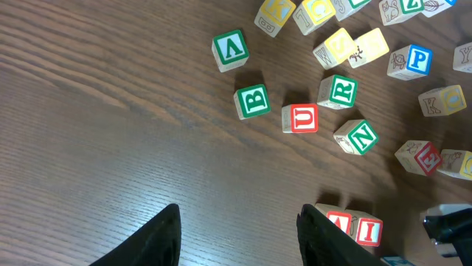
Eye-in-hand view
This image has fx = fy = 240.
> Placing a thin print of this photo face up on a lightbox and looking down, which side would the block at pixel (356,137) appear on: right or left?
Right
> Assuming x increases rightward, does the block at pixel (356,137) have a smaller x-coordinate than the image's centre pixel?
No
